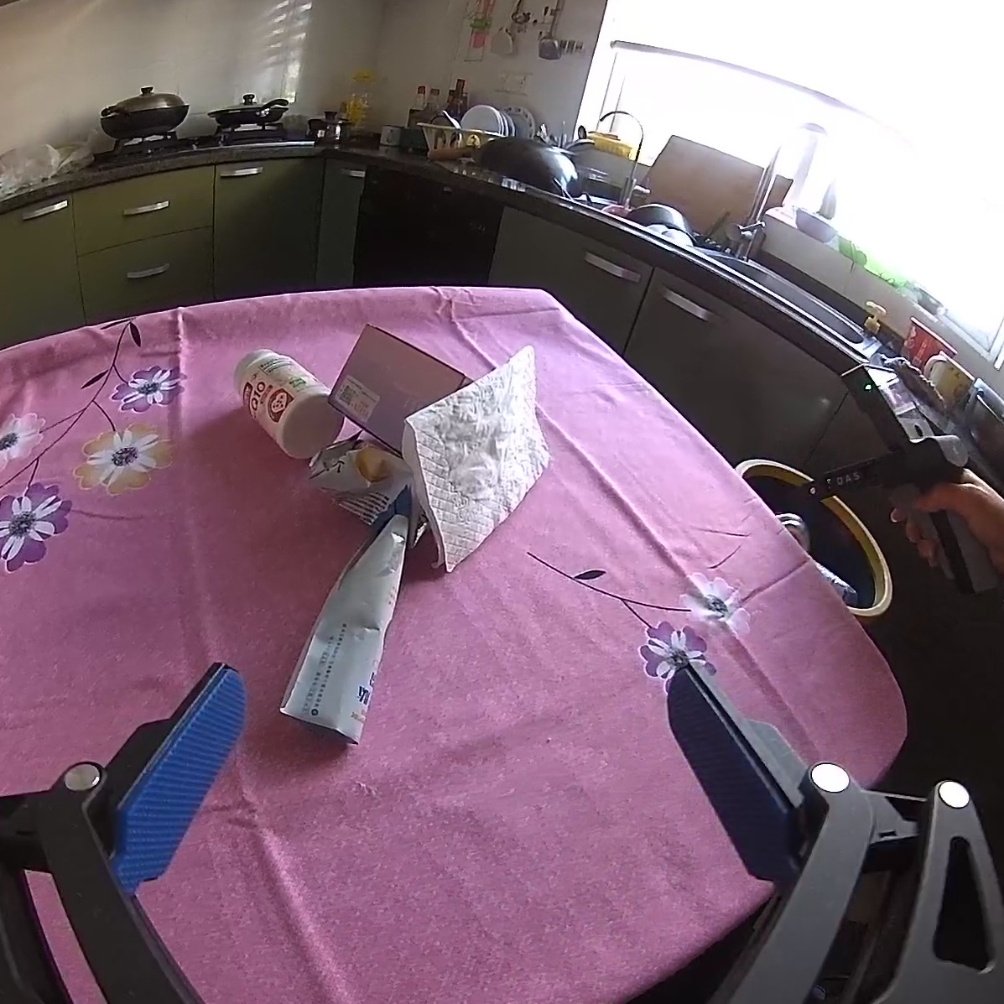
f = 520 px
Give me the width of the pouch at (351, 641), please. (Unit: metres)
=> 0.030 metres.
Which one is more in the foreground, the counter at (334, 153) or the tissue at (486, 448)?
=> The tissue.
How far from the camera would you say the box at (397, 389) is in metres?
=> 0.267 metres.
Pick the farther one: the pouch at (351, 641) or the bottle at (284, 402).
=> The bottle.
